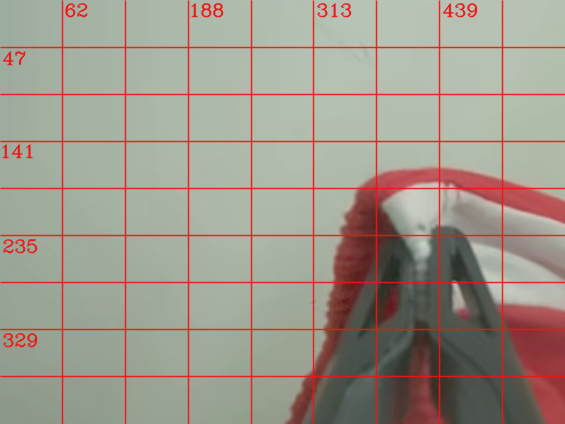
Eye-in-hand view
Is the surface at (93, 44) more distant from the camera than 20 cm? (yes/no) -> Yes.
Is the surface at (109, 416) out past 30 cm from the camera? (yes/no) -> Yes.
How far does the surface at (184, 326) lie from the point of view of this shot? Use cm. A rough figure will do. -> ~69 cm.
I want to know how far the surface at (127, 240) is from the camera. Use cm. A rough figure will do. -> ~62 cm.
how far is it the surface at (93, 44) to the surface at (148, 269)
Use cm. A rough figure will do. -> ~24 cm.
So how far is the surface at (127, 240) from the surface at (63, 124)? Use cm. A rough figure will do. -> ~13 cm.
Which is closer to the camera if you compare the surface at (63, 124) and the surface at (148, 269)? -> The surface at (63, 124).
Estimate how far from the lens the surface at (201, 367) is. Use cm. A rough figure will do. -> ~72 cm.
